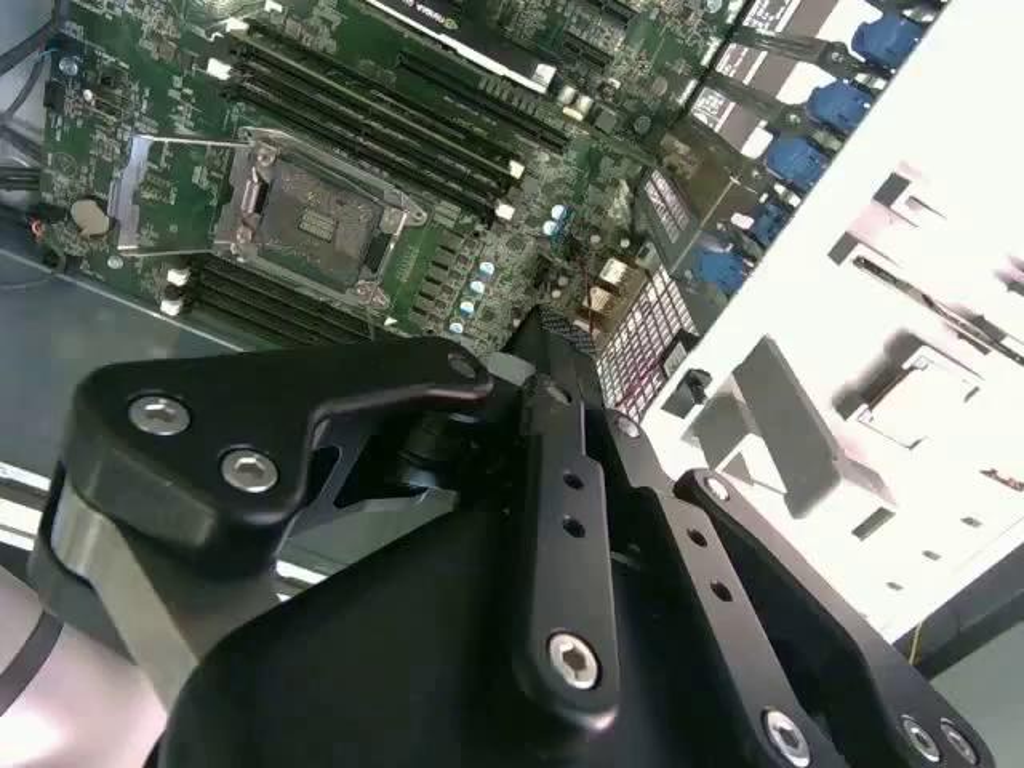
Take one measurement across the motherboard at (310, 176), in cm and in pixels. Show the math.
True size ≈ 31.8 cm
Edges: (44, 176), (642, 176)
Size in pixels = 642 - 44 = 598 px
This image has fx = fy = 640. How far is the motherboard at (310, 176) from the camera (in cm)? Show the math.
Distance = focal length · true size / size in pixels = 640 · 31.8 / 598 = 34.0 cm
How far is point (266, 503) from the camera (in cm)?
7.0
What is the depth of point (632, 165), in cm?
32.3
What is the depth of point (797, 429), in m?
0.31
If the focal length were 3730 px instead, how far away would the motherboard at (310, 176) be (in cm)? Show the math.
Distance = focal length · true size / size in pixels = 3730 · 31.8 / 598 = 198.4 cm
